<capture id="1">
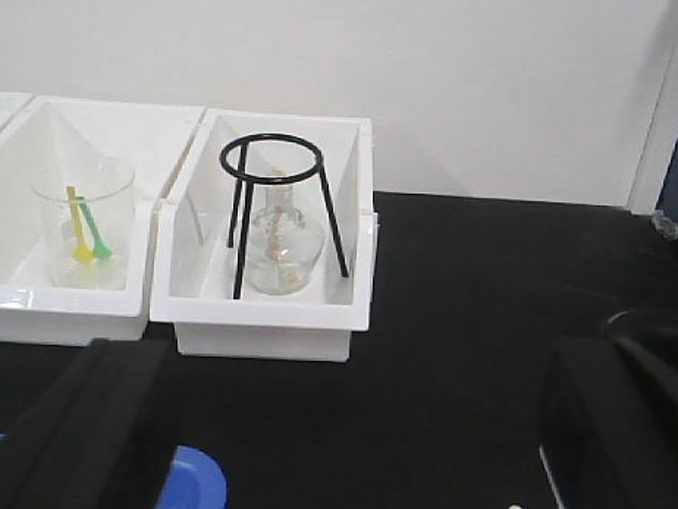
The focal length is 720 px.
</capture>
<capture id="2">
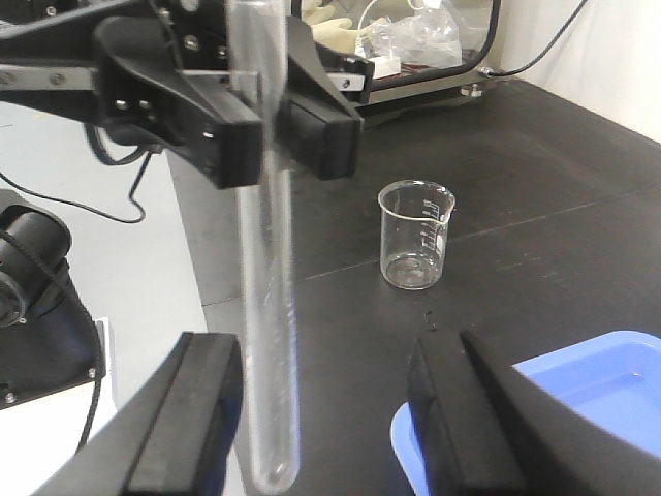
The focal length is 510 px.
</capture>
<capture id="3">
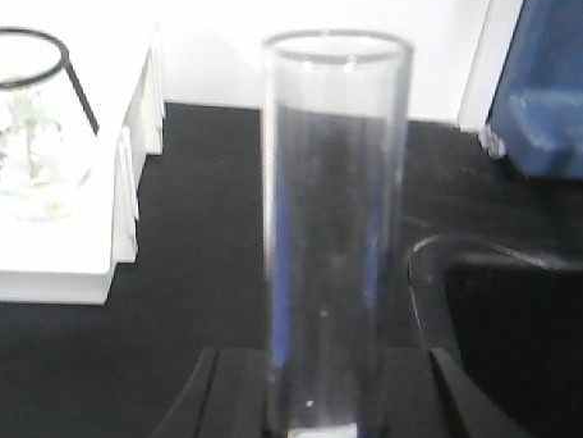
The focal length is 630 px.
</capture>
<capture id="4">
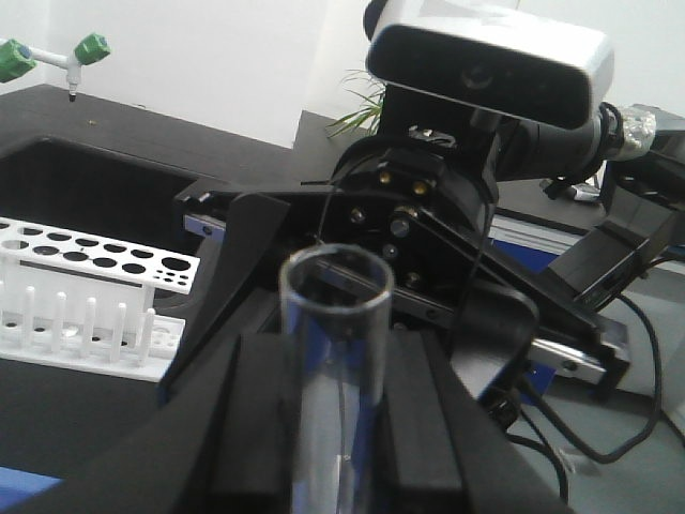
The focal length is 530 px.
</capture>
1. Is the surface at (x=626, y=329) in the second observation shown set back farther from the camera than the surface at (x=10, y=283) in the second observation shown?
Yes
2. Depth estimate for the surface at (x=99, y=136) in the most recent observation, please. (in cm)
118.2
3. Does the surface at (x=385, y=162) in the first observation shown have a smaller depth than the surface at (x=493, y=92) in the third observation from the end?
Yes
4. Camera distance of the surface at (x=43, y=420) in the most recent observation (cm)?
46.1
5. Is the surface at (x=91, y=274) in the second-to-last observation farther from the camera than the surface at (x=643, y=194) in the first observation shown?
No
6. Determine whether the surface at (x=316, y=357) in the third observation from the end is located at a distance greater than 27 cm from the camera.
Yes
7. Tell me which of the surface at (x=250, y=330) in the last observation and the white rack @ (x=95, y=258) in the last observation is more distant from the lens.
white rack @ (x=95, y=258) in the last observation
